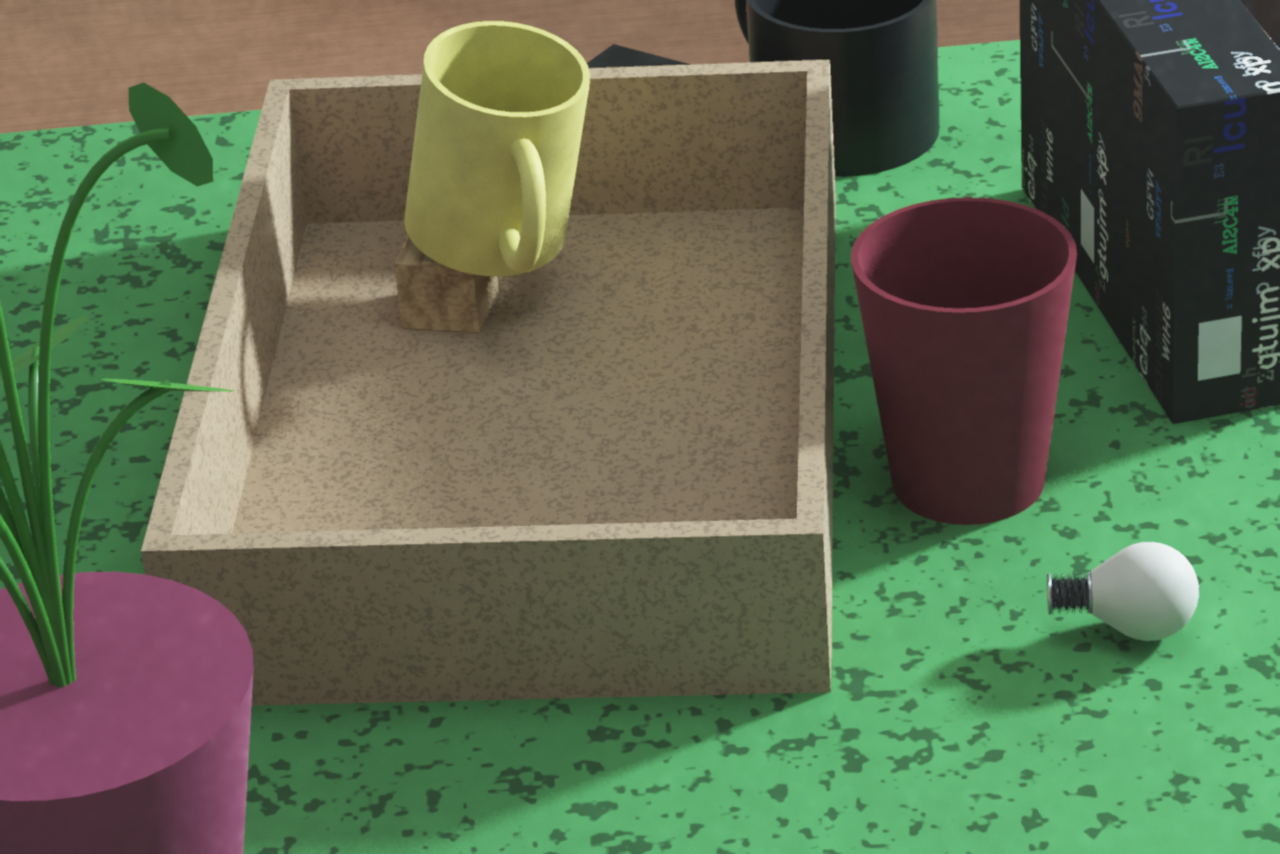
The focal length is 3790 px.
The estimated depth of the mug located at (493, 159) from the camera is one hundred sixty-three centimetres.
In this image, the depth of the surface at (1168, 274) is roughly one hundred fifty-seven centimetres.
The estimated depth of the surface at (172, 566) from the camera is one hundred forty-five centimetres.
